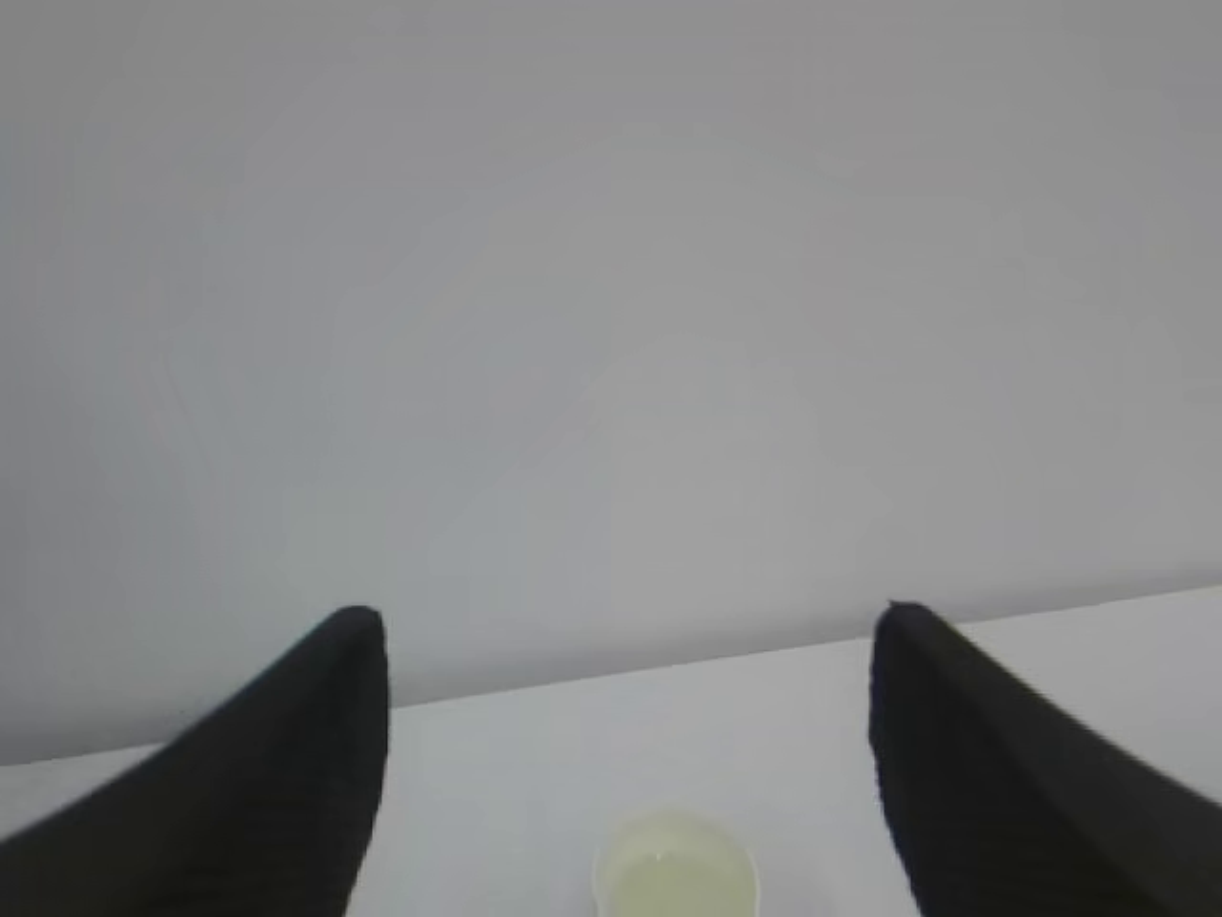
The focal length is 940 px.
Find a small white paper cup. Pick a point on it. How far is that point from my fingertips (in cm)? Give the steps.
Where the fingertips would meet: pixel (628, 674), depth ≈ 12.0 cm
Small white paper cup: pixel (673, 883), depth ≈ 39.0 cm
Forward = object depth − fingertip depth = 39.0 − 12.0 = 27.0 cm
Right of the fingertips ≈ 2.3 cm
Down from the fingertips ≈ 15.6 cm
Distance = √(forward² + right² + down²) = √(27.0² + 2.3² + 15.6²) = 31.3 cm
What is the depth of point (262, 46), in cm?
41.8
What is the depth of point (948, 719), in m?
0.094
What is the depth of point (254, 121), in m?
0.434
